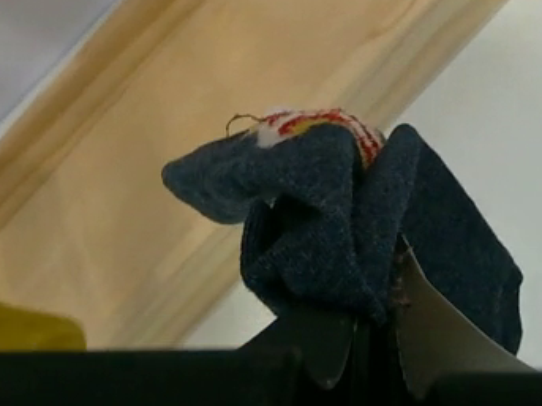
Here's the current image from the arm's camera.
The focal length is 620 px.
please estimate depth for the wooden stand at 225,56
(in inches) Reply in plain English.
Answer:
18.9 in, roughly.
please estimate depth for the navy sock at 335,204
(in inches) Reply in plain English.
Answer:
4.3 in, roughly.
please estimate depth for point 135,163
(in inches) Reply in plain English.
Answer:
19.7 in, roughly.
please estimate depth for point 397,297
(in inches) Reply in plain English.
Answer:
4.0 in, roughly.
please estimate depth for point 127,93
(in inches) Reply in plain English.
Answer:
21.2 in, roughly.
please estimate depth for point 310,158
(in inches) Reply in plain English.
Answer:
4.6 in, roughly.
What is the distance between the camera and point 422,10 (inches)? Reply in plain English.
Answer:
Around 12.8 in.
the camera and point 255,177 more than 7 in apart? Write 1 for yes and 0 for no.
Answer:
0
